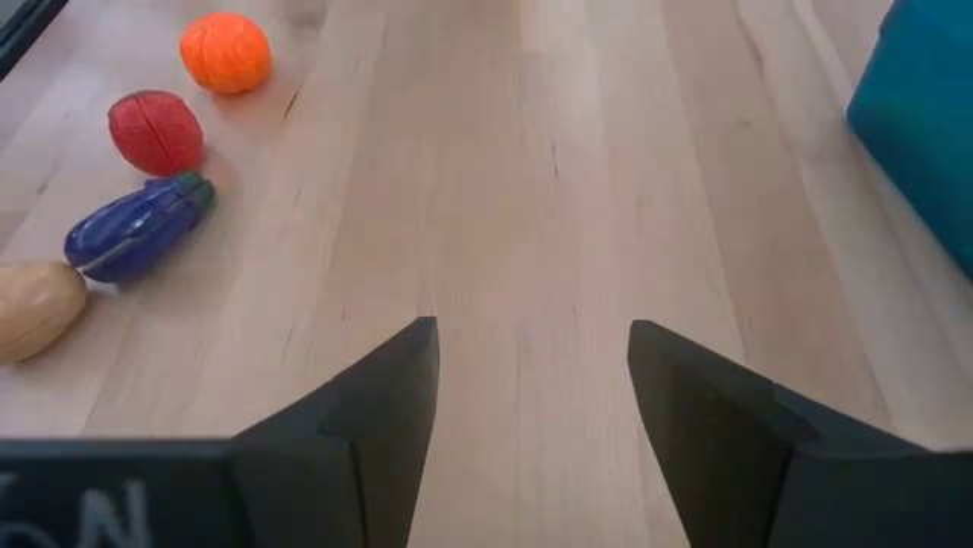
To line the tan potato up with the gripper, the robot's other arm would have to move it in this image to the right.
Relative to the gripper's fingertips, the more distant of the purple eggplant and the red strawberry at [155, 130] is the red strawberry.
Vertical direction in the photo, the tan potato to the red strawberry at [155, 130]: up.
